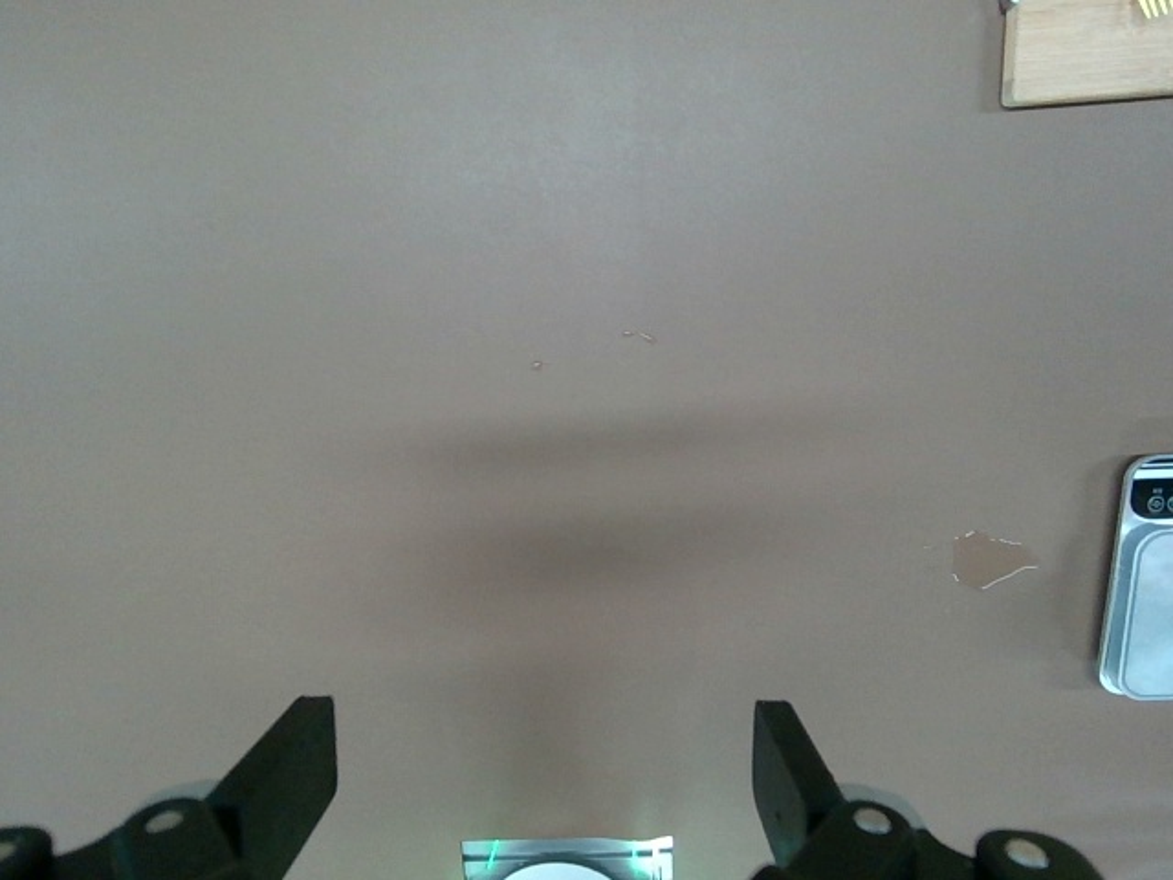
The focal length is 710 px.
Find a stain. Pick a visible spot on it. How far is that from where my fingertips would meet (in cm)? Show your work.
Where the fingertips would meet: pixel (547, 716), depth ≈ 16.4 cm
Stain: pixel (986, 560), depth ≈ 57.3 cm
Forward = object depth − fingertip depth = 57.3 − 16.4 = 40.9 cm
Right of the fingertips ≈ 33.1 cm
Down from the fingertips ≈ 2.9 cm
Distance = √(forward² + right² + down²) = √(40.9² + 33.1² + 2.9²) = 52.7 cm
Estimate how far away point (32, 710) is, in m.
0.63
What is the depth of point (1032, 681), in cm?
59.9
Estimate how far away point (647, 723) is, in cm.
61.8
